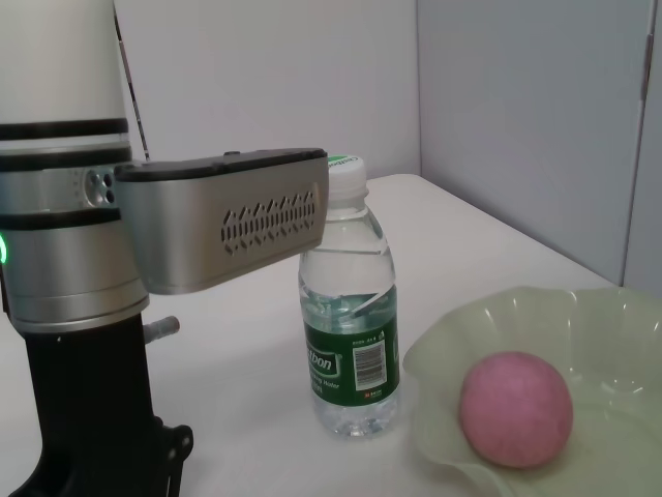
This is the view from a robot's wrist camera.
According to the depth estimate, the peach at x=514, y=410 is 352 mm from the camera.
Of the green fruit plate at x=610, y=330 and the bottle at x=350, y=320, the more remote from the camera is the green fruit plate.
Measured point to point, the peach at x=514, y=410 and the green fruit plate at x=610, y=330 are 125 mm apart.
